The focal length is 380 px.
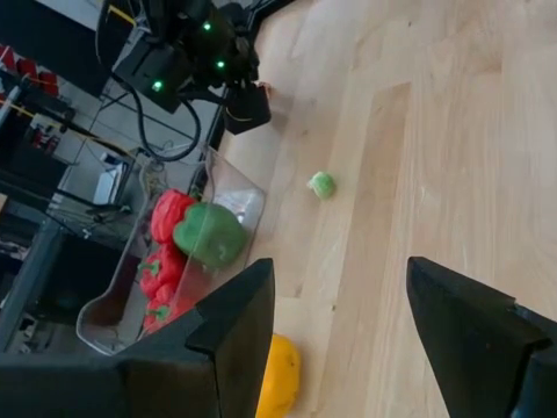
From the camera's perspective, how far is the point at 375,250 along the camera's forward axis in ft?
1.163

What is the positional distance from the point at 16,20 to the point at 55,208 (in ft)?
7.810

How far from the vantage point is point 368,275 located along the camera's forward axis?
0.348 metres

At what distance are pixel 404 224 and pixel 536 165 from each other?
0.383ft

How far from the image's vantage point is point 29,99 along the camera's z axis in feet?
8.816

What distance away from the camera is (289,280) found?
41.5cm

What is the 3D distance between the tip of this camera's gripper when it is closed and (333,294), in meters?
0.268

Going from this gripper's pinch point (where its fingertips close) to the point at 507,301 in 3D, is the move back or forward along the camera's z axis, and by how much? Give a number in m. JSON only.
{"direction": "back", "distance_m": 0.037}

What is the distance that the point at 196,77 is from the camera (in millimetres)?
481

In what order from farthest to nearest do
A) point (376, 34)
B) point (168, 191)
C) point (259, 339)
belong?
point (168, 191) > point (376, 34) > point (259, 339)

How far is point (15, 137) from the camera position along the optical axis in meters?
2.617

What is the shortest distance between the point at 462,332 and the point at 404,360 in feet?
0.819

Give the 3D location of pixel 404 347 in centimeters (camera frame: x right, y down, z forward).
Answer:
(10.2, 11.2, 29.6)

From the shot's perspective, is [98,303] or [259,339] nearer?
[259,339]

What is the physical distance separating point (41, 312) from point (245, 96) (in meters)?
2.262

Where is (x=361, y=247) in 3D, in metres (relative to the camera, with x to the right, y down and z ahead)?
(0.082, 0.039, 0.367)

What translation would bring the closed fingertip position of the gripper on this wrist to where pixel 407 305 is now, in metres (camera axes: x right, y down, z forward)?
(0.091, 0.061, 0.200)

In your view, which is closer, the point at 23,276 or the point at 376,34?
the point at 376,34

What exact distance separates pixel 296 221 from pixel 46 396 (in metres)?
0.412

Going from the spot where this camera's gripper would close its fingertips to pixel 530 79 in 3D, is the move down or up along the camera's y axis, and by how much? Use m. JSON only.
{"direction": "up", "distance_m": 0.134}

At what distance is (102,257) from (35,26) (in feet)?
10.224

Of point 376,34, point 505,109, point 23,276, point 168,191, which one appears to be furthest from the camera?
point 23,276

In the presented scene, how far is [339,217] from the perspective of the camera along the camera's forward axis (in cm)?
40.3

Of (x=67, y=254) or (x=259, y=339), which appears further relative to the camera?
(x=67, y=254)

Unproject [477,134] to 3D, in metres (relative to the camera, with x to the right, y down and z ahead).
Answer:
(0.181, -0.068, 0.330)

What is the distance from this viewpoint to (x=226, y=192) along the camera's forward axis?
0.463 m

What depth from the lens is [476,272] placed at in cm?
28.1
